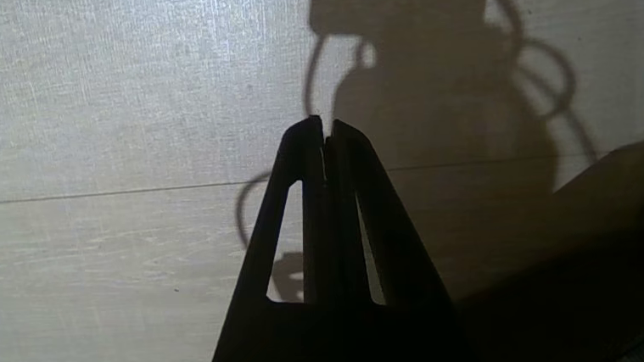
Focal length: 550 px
How far off is point <543, 206> from whoever took this picture (centimeters)? Roughly is fine. Just the number.
Answer: 49
How far off is point <159, 2> from whoever took this picture (centimeters)? Roughly is fine. Just the number.
Answer: 40
How far off is point <191, 269> from whoever took this picture (centimeters)? Roughly is fine. Just the number.
Answer: 50
